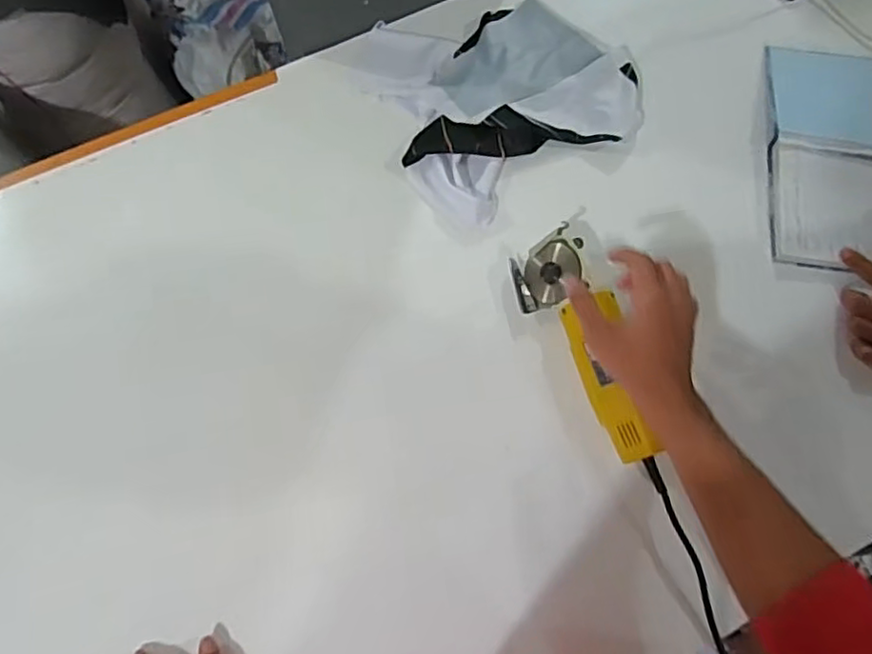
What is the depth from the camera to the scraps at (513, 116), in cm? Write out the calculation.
Opposite edges: (414, 184), (629, 58)
True span across the view ≈ 31.8 cm
Apparent span = √((629 - 414)² + (184 - 58)²) = 249 px
Focal length ≈ 630 px
Depth = focal length × true span / apparent span = 630 × 31.8 / 249 = 80.5 cm
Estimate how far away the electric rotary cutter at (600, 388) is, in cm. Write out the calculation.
Opposite edges: (536, 244), (654, 463)
True span across the view ≈ 25.5 cm
Apparent span = √((654 - 536)² + (463 - 244)²) = 249 px
Depth = focal length × true span / apparent span = 630 × 25.5 / 249 = 64.5 cm
